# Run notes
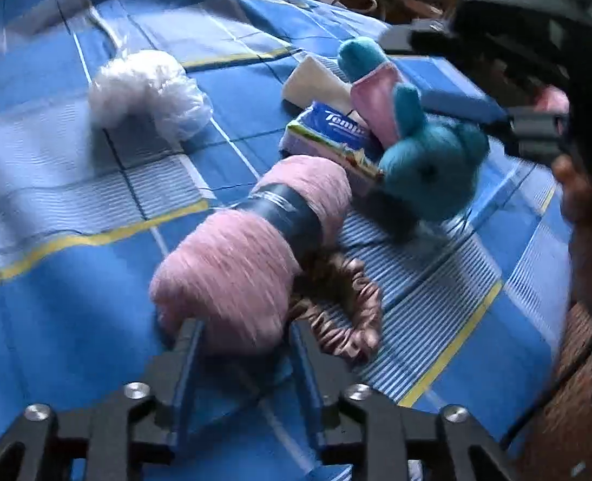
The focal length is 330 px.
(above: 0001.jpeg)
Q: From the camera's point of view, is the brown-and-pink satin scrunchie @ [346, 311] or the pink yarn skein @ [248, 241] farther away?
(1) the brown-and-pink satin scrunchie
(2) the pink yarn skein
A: (1) the brown-and-pink satin scrunchie
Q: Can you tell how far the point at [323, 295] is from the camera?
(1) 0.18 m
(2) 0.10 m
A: (1) 0.18 m
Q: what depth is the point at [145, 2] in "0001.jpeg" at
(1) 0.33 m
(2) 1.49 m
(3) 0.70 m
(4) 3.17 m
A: (1) 0.33 m
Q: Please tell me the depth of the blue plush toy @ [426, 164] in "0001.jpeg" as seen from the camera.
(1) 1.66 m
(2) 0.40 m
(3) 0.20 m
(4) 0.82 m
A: (3) 0.20 m
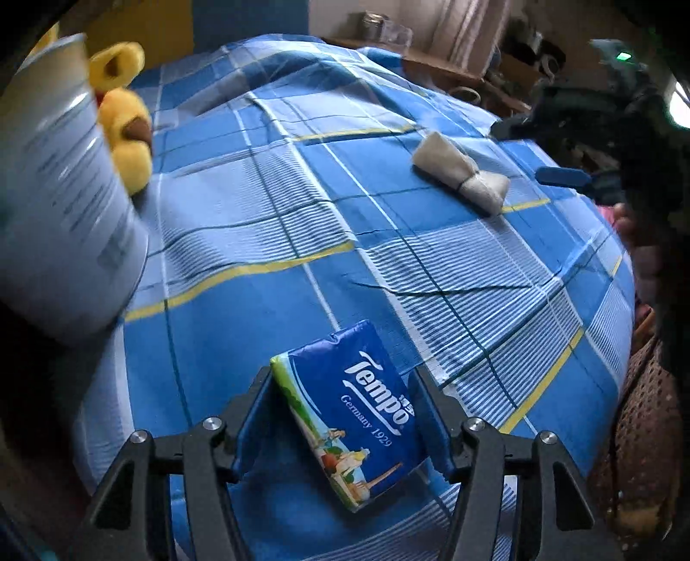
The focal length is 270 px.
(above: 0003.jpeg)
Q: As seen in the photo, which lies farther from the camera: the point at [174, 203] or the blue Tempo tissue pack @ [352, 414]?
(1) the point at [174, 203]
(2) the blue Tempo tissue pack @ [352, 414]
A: (1) the point at [174, 203]
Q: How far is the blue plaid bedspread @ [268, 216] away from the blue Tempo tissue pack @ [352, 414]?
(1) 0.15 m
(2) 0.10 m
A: (1) 0.15 m
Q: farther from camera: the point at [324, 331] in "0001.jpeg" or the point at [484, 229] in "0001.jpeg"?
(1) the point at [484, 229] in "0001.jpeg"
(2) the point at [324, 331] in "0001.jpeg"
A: (1) the point at [484, 229] in "0001.jpeg"
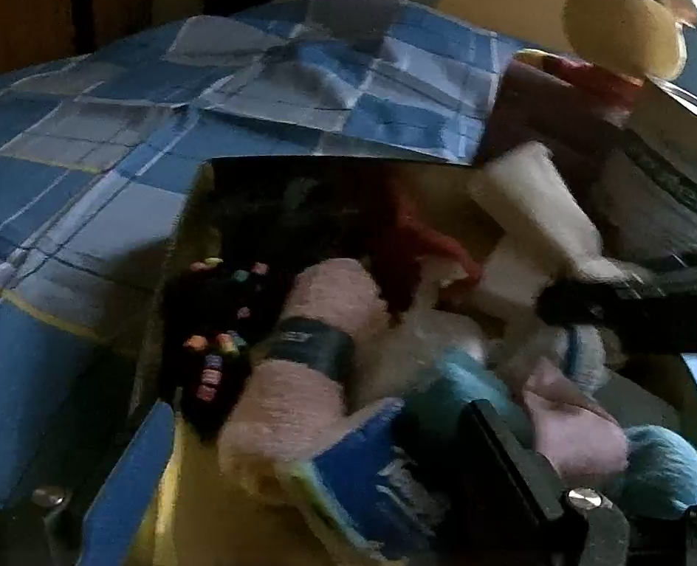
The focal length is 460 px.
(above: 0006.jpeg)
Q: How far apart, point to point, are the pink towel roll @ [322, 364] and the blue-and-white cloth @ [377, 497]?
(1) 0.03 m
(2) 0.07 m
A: (2) 0.07 m
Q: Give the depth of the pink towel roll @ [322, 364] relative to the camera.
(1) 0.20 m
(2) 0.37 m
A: (1) 0.20 m
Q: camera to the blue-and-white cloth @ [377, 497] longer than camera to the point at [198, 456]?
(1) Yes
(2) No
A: (2) No
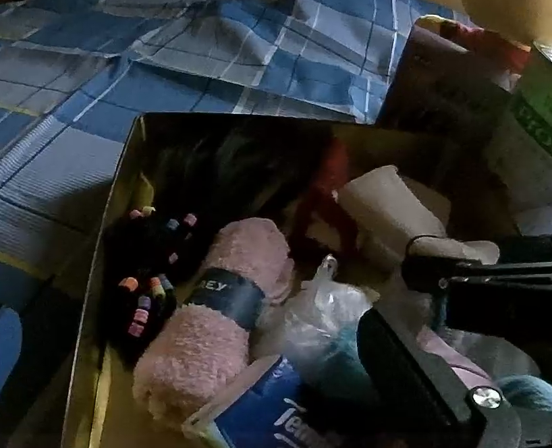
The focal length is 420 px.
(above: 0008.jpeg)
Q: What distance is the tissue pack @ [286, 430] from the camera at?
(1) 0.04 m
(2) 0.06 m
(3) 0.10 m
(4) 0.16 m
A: (4) 0.16 m
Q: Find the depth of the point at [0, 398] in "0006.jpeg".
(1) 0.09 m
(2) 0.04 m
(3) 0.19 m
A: (3) 0.19 m
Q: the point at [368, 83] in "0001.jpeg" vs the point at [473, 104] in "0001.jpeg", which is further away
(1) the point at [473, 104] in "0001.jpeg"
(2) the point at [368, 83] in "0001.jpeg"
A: (2) the point at [368, 83] in "0001.jpeg"
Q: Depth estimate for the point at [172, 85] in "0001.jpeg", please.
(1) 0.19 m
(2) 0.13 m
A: (1) 0.19 m
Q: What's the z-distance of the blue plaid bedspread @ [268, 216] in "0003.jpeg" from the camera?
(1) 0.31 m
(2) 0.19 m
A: (2) 0.19 m
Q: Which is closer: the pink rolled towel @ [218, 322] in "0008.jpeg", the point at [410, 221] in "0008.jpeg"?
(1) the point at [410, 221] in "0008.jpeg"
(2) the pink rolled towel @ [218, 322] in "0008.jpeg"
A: (2) the pink rolled towel @ [218, 322] in "0008.jpeg"
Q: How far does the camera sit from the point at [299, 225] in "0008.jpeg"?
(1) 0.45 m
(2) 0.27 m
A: (2) 0.27 m
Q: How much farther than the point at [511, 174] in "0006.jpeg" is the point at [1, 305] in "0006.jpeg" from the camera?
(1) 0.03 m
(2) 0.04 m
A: (2) 0.04 m
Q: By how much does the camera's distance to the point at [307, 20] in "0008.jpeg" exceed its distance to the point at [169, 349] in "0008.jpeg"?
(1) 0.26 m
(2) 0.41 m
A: (2) 0.41 m
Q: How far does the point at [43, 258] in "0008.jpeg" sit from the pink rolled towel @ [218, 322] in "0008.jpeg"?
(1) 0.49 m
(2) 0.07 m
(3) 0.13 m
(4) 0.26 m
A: (3) 0.13 m
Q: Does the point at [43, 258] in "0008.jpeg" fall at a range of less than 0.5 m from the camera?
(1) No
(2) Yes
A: (2) Yes
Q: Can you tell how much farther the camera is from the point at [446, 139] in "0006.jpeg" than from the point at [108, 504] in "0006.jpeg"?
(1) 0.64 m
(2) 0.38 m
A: (2) 0.38 m
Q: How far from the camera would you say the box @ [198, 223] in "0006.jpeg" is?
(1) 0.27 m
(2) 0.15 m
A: (1) 0.27 m
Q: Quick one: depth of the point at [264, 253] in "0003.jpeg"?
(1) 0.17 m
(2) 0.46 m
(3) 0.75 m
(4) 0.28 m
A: (1) 0.17 m
